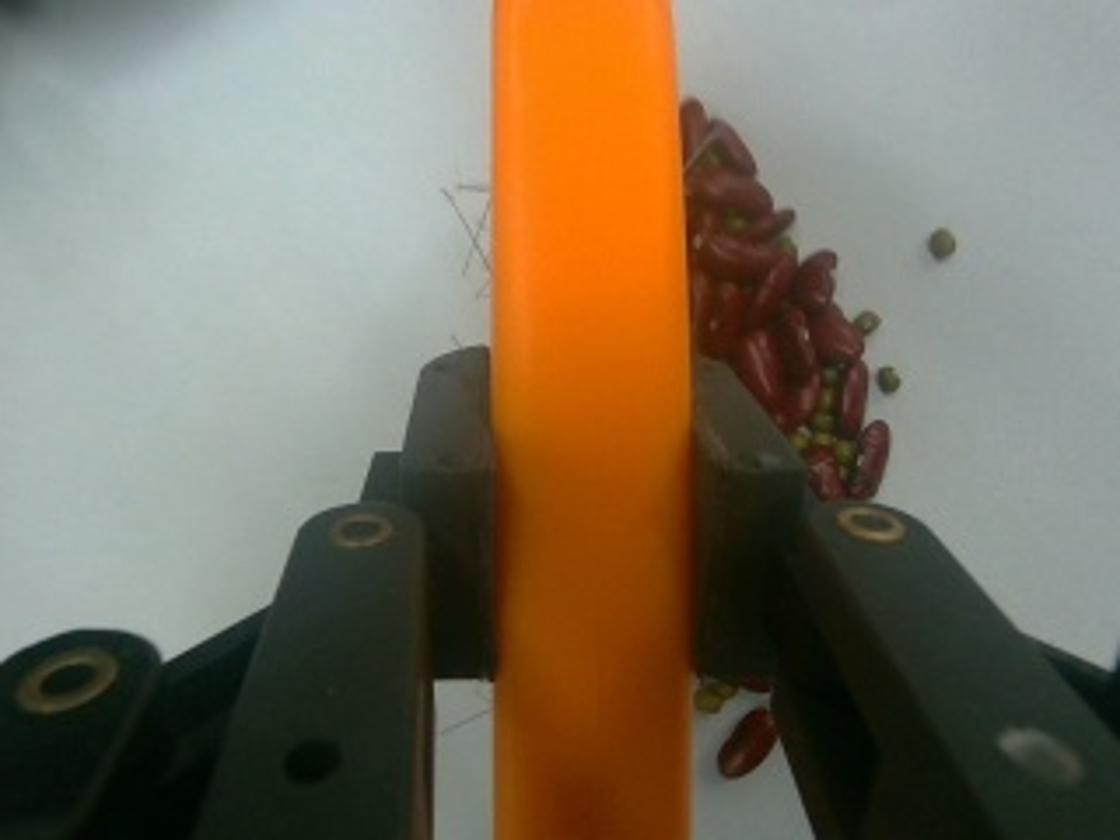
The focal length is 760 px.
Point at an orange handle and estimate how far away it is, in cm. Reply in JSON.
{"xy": [589, 208], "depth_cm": 8.0}
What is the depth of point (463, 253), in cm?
18.4
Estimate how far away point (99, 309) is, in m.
0.221
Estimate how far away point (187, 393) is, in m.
0.206
